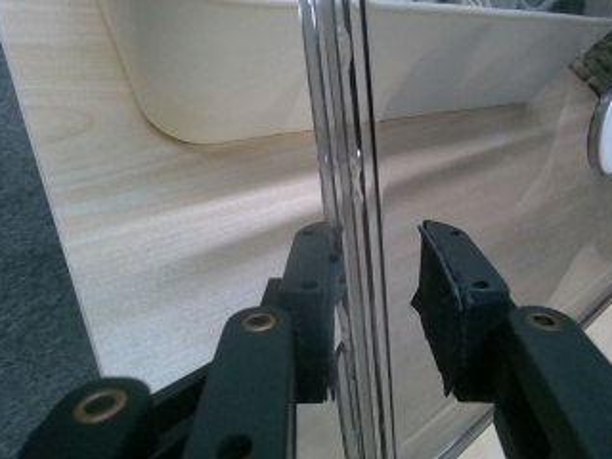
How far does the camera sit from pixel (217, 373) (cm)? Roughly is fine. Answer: roughly 6 centimeters
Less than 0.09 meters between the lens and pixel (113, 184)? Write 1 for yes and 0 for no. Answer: 0
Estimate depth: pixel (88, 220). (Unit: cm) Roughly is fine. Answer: roughly 16 centimeters
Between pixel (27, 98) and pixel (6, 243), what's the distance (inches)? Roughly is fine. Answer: roughly 28 inches
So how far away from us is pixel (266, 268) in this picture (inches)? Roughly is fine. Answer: roughly 6 inches
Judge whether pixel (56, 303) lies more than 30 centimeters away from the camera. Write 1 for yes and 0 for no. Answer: 1
